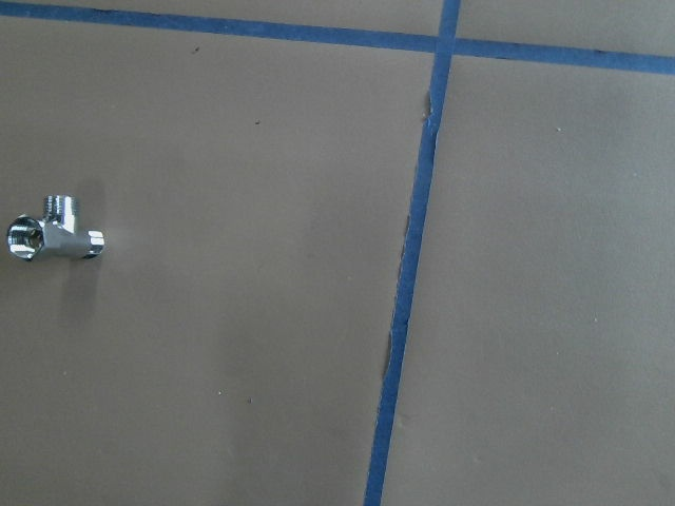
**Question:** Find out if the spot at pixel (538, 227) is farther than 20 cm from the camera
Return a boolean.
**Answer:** True

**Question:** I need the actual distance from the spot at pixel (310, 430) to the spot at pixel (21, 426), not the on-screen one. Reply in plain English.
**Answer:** About 20.3 cm apart.

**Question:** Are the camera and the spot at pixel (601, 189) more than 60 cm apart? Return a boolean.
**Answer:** False

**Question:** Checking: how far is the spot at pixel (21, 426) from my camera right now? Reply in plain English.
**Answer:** Somewhere near 33.4 cm.

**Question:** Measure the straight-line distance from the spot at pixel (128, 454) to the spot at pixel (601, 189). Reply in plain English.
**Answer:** Straight line: 34.2 cm.

